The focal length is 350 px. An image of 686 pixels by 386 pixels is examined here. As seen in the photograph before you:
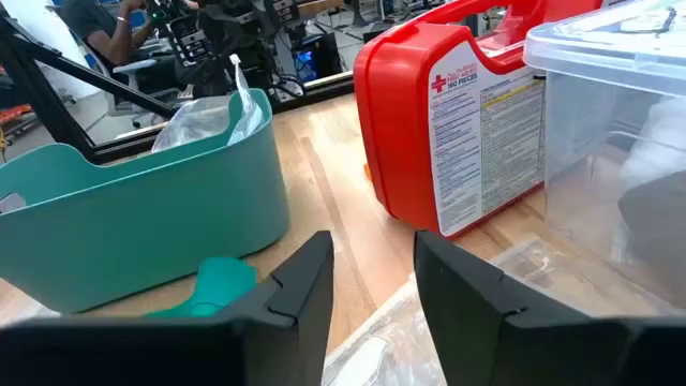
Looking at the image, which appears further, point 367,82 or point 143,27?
point 143,27

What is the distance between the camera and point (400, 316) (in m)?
0.23

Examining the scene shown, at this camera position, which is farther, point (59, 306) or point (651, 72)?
point (59, 306)

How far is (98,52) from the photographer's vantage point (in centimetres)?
249.2

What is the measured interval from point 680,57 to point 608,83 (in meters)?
0.03

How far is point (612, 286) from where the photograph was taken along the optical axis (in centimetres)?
22.5

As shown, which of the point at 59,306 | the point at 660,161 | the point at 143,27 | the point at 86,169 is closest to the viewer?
the point at 660,161

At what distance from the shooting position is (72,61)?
60.6 centimetres

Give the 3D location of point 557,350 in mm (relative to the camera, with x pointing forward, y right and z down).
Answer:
(45, 29, 21)

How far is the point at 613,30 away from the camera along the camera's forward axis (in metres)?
0.20

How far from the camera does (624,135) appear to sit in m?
0.19

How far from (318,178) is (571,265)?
0.28 meters

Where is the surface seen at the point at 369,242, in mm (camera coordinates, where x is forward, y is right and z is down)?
(320, 26, 47)

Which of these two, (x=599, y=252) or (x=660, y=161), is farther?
(x=599, y=252)

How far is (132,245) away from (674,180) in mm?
368

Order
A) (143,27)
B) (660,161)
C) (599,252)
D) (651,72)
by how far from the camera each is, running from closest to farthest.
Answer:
(651,72) → (660,161) → (599,252) → (143,27)

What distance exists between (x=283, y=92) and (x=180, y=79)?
2.33 meters

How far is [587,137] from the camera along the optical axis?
21.3 cm

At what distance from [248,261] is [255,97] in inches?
6.41

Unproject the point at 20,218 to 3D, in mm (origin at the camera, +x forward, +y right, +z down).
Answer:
(246, -229, 19)

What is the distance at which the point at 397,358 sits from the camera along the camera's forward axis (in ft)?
0.67

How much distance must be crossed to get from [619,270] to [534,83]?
14.9 cm

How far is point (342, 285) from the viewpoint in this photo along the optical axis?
282 mm
